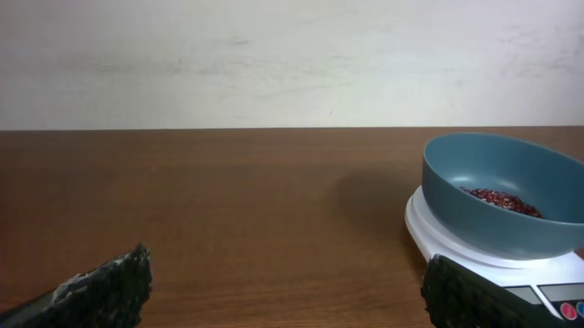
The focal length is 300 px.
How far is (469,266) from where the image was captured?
28.8cm

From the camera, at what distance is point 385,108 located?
2.059 feet

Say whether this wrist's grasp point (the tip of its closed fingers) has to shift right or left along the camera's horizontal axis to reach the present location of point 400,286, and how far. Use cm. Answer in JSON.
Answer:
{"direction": "right", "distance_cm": 10.7}

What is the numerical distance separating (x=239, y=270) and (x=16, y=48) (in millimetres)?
574

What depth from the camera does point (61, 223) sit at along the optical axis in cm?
36.0

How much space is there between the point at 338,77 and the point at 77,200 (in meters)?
0.481

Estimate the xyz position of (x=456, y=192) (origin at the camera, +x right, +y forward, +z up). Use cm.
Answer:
(14.6, 26.2, -2.5)

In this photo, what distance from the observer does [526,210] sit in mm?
320

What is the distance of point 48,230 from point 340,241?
1.136 feet

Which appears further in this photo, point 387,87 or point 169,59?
point 387,87

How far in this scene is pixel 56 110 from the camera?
22.70 inches

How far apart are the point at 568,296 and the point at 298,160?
0.364 meters

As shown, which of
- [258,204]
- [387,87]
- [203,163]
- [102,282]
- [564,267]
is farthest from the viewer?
[387,87]

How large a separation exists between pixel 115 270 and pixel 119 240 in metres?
0.308

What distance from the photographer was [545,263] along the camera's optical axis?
11.31 inches

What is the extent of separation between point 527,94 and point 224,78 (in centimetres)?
64.4

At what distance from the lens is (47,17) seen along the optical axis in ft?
1.636

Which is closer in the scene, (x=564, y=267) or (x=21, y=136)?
(x=564, y=267)

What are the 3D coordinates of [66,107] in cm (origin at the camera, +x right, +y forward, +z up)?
(-44.5, 57.5, 11.1)

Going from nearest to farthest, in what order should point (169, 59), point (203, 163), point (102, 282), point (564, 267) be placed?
1. point (102, 282)
2. point (564, 267)
3. point (203, 163)
4. point (169, 59)

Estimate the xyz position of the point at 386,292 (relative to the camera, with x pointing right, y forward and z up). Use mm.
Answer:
(91, 286, -125)

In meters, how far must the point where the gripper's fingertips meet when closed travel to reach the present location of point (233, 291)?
0.216

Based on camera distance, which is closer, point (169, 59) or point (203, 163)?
point (203, 163)

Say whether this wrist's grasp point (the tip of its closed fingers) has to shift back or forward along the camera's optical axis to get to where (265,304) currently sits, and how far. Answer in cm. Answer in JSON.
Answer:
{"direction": "forward", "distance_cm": 17.7}

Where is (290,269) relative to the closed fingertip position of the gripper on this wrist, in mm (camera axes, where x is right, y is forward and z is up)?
(-1, 213, -75)

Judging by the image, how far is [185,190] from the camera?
427 mm

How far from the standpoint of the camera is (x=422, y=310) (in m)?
0.270
